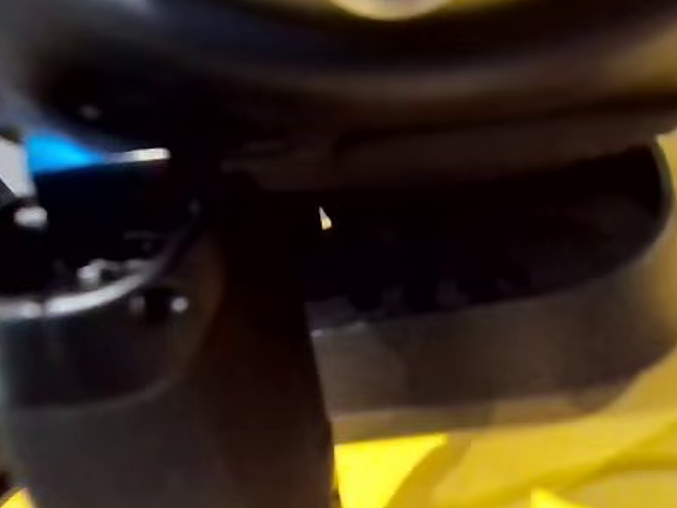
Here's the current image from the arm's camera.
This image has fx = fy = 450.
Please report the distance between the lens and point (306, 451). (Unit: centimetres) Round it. 7
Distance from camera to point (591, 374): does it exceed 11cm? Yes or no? Yes
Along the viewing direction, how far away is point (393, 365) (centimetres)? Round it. 15
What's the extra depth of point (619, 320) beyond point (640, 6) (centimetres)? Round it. 9
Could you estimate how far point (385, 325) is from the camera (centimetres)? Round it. 14
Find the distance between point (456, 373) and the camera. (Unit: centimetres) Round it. 15
